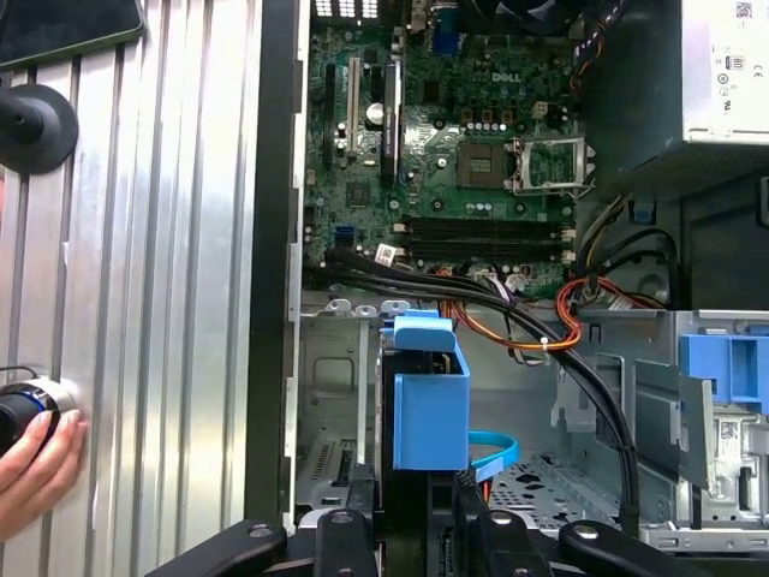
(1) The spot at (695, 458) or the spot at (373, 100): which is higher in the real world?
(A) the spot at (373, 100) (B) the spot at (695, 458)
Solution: (B)
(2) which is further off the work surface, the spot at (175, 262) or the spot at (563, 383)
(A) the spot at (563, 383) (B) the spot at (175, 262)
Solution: (A)
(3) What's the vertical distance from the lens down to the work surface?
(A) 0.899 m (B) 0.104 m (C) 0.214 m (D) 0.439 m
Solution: (D)
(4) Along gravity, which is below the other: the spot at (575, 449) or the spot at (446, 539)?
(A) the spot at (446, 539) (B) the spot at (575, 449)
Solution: (B)
